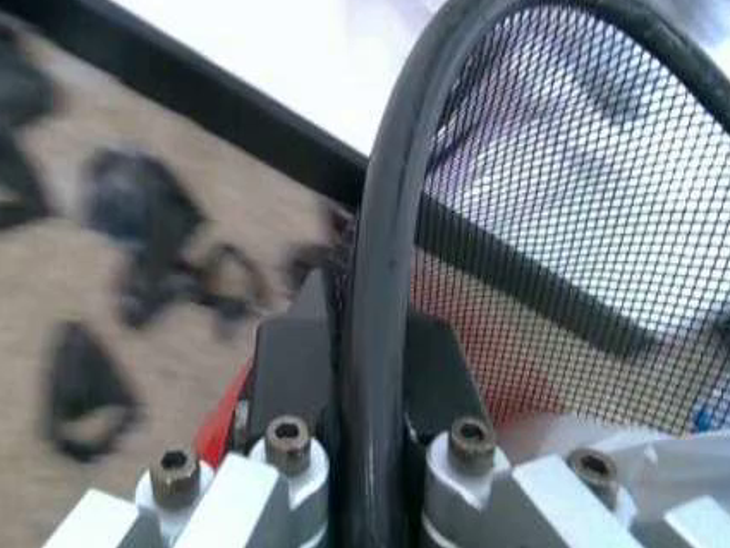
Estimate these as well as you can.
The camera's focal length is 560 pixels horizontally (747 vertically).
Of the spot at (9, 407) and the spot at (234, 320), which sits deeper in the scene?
Of the spot at (9, 407) and the spot at (234, 320), the one farther from the camera is the spot at (234, 320).
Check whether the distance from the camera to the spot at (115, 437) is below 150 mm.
No
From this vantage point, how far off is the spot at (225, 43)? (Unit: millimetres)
In this image, the depth of the spot at (225, 43) is roughly 394 mm.
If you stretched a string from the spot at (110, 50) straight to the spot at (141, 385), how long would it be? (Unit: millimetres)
Straight-line distance, the spot at (110, 50) to the spot at (141, 385): 182 mm.
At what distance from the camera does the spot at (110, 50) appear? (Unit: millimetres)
Seen from the camera, the spot at (110, 50) lies at a depth of 385 mm.
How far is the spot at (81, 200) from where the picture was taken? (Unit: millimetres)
The estimated depth of the spot at (81, 200) from the camera is 359 mm.
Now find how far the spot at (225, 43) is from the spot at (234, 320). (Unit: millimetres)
Straight-line distance, the spot at (234, 320) to the spot at (225, 43): 150 mm.
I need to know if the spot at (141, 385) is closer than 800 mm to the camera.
Yes
